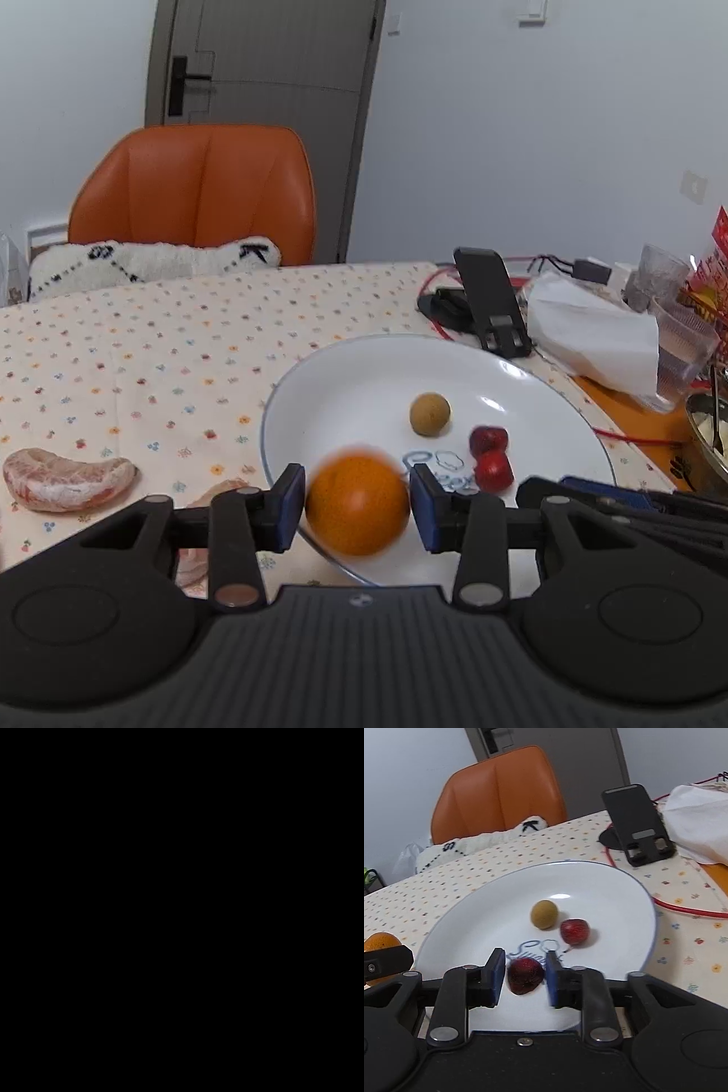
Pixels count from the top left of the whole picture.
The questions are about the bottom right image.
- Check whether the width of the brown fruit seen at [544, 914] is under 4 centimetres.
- yes
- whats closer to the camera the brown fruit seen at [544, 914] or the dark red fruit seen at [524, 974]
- I'd say the dark red fruit.
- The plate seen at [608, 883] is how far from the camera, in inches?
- The depth is 9.7 inches.
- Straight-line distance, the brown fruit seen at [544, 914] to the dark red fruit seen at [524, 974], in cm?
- About 13.2 centimetres apart.
